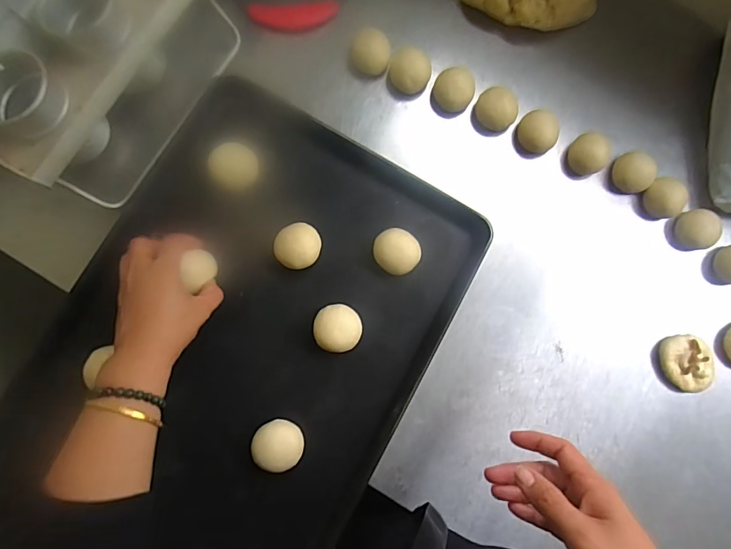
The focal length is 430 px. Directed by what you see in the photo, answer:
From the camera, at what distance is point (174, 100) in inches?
23.04

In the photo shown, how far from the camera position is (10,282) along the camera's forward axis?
2.397 ft

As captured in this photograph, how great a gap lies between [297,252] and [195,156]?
0.180 metres

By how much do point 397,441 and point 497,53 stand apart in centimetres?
54.4

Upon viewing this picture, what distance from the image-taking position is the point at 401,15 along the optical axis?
60.4 centimetres

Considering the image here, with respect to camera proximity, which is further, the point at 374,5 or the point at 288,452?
the point at 374,5

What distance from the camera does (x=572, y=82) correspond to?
1.961ft

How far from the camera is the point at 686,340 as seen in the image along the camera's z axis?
21.85 inches

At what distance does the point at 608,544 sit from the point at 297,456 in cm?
33.0

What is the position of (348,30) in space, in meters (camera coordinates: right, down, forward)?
(-0.022, -0.341, 0.605)

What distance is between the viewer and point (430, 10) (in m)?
0.599

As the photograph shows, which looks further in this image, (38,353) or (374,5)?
(374,5)

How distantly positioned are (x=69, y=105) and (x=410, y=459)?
55.9 centimetres

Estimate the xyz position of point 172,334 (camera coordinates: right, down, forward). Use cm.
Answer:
(-19.0, 5.9, 43.5)

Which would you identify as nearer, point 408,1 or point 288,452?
point 288,452

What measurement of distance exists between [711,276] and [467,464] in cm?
42.9

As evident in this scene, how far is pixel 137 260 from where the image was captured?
0.459m

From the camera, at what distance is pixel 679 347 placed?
0.552 m

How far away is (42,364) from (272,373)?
0.255 m

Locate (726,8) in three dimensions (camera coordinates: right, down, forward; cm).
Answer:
(49.9, -36.6, 57.2)

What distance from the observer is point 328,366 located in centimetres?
54.3
